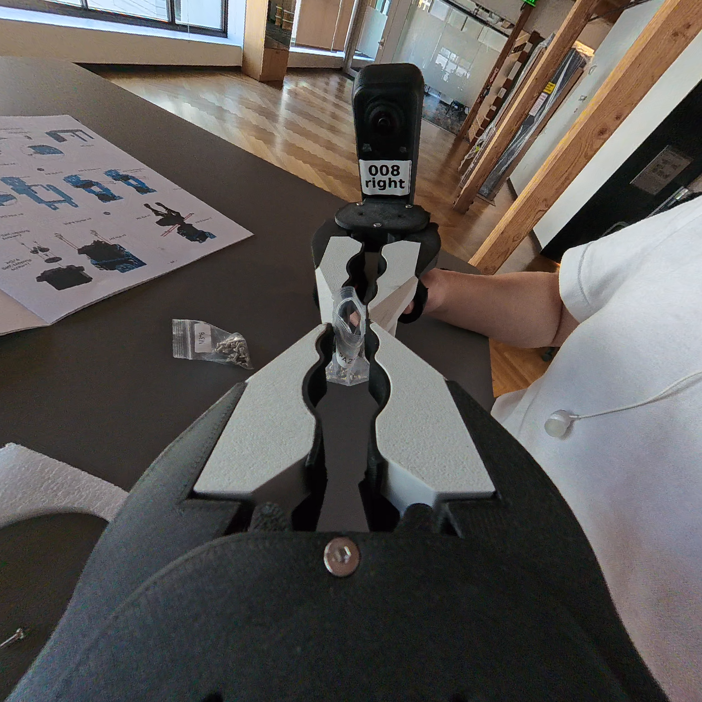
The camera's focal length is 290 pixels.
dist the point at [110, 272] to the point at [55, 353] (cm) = 8.4
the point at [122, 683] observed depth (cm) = 3.8
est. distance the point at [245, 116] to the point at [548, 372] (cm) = 469.3
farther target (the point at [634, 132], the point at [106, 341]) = point at [634, 132]
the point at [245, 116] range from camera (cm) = 363.6
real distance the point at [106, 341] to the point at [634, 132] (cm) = 548.9
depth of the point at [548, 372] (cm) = 28.1
